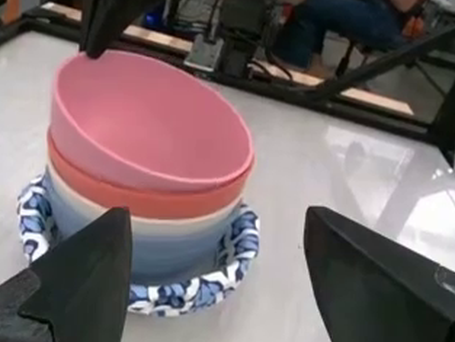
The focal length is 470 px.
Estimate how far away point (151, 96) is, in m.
0.372
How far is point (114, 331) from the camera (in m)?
0.087
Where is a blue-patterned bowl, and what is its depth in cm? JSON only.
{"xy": [175, 299], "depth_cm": 30.2}
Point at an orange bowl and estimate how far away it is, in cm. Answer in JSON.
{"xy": [156, 204], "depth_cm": 28.3}
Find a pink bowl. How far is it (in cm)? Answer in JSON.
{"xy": [149, 130], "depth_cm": 37.2}
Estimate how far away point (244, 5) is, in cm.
70.7
